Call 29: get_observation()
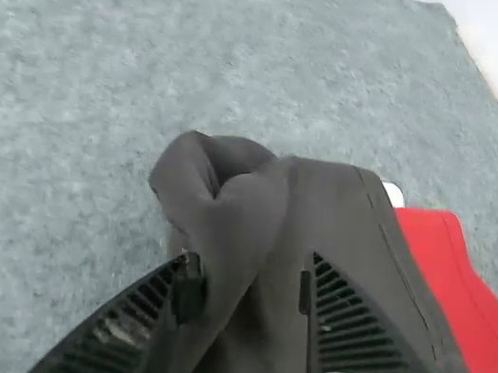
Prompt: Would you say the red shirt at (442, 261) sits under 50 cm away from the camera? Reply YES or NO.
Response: YES.

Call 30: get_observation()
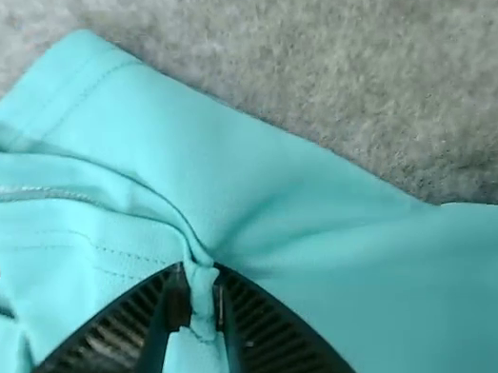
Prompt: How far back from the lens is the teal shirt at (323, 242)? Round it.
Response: Around 14 cm.

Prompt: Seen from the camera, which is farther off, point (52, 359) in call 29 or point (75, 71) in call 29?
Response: Point (75, 71) in call 29.

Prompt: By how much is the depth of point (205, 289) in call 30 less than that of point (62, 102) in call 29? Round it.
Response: 9 cm.

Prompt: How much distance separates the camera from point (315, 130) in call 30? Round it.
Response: Around 15 cm.

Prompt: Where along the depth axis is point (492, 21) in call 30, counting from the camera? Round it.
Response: Around 14 cm.

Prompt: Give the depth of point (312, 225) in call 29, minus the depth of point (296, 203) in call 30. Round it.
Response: 6 cm.

